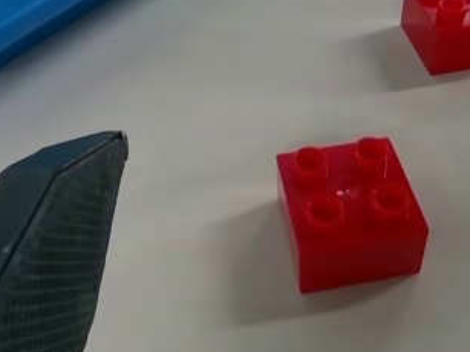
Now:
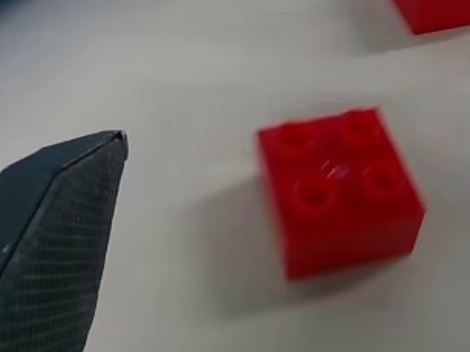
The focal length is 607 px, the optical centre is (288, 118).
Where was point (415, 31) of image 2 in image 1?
[432, 71]
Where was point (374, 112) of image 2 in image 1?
[384, 141]
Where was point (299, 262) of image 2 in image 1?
[310, 275]
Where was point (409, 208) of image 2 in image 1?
[414, 227]
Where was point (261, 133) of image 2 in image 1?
[278, 157]
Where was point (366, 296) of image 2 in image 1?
[372, 310]
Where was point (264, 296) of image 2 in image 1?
[277, 306]
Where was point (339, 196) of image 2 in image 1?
[348, 215]
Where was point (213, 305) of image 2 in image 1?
[230, 312]
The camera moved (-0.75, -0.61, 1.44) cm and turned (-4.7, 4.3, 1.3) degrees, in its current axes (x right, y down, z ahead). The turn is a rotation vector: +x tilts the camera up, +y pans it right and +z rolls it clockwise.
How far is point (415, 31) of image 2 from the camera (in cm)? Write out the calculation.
Same point in image 1: (432, 71)
Lens distortion: small
Without the rotation = (432, 71) rotated by (4.7, -4.3, -1.3) degrees = (384, 19)
Disparity in x = 384 - 415 = -31 px
Pixels from centre = 384 - 288 = 96 px
Depth = (focal length * move right - pixels from centre * move ahead) / disparity = (607 * (-0.75) - 96 * 1.44) / (-31) = (-455.25 - 138.24) / (-31) = -593.49 / (-31) = 19.1 cm
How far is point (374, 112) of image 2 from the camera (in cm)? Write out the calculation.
Same point in image 1: (384, 141)
Lens distortion: small
Without the rotation = (384, 141) rotated by (4.7, -4.3, -1.3) degrees = (338, 90)
Disparity in x = 338 - 374 = -36 px
Pixels from centre = 338 - 288 = 50 px
Depth = (focal length * move right - pixels from centre * move ahead) / disparity = (607 * (-0.75) - 50 * 1.44) / (-36) = (-455.25 - 72) / (-36) = -527.25 / (-36) = 14.6 cm
